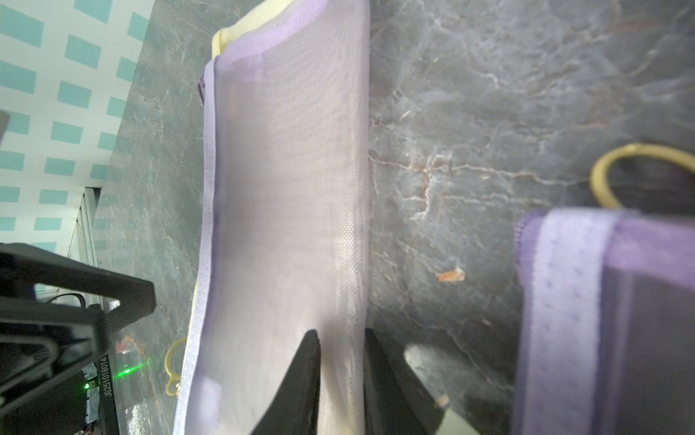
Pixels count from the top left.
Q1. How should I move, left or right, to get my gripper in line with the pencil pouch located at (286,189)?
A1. left

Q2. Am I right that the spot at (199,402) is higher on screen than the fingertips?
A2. no

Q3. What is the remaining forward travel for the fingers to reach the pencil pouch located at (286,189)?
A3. ~1.9 inches

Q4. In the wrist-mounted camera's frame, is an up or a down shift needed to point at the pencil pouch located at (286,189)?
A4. up

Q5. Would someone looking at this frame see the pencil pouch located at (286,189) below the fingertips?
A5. no

